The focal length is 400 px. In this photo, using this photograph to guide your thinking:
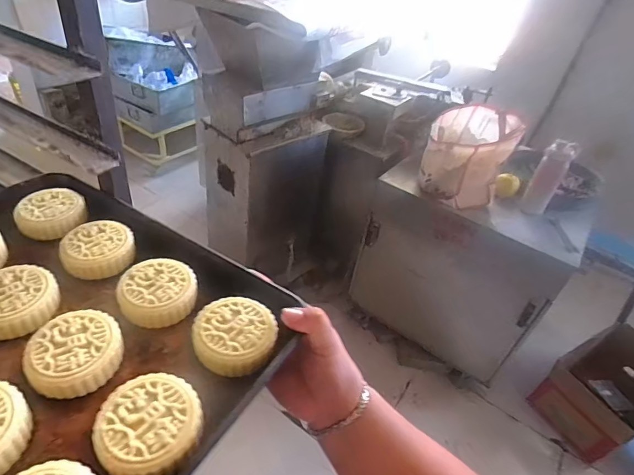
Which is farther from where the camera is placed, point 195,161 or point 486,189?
point 195,161

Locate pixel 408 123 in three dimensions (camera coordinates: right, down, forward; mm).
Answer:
(393, -492, 1758)

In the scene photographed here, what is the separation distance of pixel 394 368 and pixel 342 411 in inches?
61.82

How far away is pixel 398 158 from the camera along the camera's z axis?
1661 mm

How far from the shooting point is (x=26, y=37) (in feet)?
1.33

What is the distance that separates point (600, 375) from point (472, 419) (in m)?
0.69

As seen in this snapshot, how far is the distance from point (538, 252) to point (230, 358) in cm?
128.4

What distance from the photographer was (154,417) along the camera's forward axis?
27.8cm

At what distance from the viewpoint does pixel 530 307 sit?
1411mm

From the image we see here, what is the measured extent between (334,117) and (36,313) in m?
1.54

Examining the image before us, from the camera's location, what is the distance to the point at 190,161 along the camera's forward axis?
2.69 metres

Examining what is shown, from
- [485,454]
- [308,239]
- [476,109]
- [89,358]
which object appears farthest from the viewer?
[308,239]

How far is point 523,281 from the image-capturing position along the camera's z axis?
1.45 metres

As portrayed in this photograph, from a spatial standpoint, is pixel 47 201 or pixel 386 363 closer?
pixel 47 201

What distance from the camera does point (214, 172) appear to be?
166.1cm

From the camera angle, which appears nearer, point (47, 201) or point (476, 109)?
point (47, 201)

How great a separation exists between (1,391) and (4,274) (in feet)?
0.43

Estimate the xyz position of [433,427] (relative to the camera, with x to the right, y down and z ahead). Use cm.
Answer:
(48.5, 79.8, 171.6)

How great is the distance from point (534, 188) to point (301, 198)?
40.83 inches

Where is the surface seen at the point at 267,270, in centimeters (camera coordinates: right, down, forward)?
(-21.4, 14.3, 172.0)

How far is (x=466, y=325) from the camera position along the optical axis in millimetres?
1714

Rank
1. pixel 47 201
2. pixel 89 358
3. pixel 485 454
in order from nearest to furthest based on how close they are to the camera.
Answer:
pixel 89 358 → pixel 47 201 → pixel 485 454

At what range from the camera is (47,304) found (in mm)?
355
